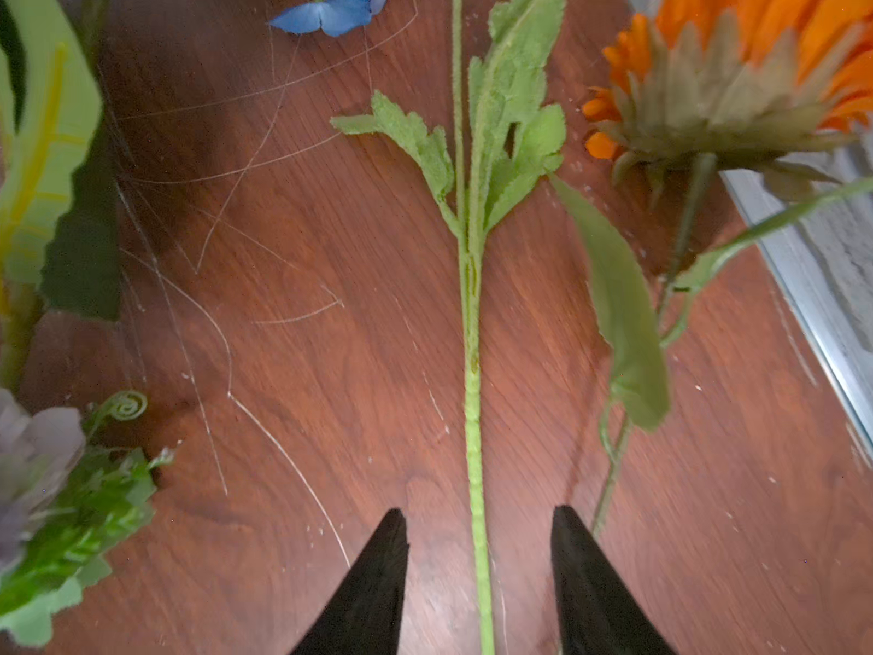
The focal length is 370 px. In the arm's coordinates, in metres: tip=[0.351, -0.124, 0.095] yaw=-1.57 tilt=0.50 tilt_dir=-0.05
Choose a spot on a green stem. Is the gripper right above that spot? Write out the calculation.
Green stem: pixel (473, 395)
Where the gripper would land: (482, 440)
Error right in the picture ≈ -0.004 m
Error up in the picture ≈ 0.021 m
Picture right, in the arm's axes = (cos(yaw), sin(yaw)) = (cos(-1.57), sin(-1.57)) = (0.001, -1.000)
Picture up, in the arm's axes = (-sin(yaw), cos(yaw)) = (1.000, 0.001)
Move = error right * picture right + error up * picture up = -0.004 * (0.001, -1.000) + 0.021 * (1.000, 0.001) = (0.021, 0.004) m
Target = tip + move = (0.351, -0.124) + (0.021, 0.004) = (0.372, -0.120) m
Length of the move = sqrt(0.021^2 + 0.004^2) = 0.021 m
Lined up (within 0.02 m)? 0.021 >= 0.02, so no
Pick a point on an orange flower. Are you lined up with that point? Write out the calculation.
Orange flower: pixel (771, 83)
Where the gripper would land: (482, 440)
Error right in the picture ≈ 0.086 m
Error up in the picture ≈ 0.119 m
Picture right, in the arm's axes = (cos(yaw), sin(yaw)) = (cos(-1.57), sin(-1.57)) = (0.001, -1.000)
Picture up, in the arm's axes = (-sin(yaw), cos(yaw)) = (1.000, 0.001)
Move = error right * picture right + error up * picture up = 0.086 * (0.001, -1.000) + 0.119 * (1.000, 0.001) = (0.119, -0.086) m
Target = tip + move = (0.351, -0.124) + (0.119, -0.086) = (0.470, -0.210) m
Length of the move = sqrt(0.119^2 + (-0.086)^2) = 0.147 m
Lined up (within 0.02 m)? 0.147 >= 0.02, so no
